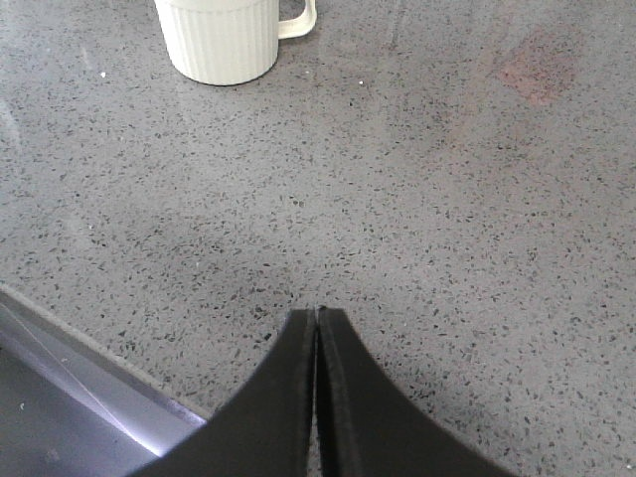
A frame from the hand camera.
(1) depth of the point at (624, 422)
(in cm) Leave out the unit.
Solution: 21.2
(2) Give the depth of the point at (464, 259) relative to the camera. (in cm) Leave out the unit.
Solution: 26.0
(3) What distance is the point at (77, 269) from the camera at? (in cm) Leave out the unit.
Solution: 24.7
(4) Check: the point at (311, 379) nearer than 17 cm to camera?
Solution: Yes.
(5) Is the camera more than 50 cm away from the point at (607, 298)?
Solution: No.
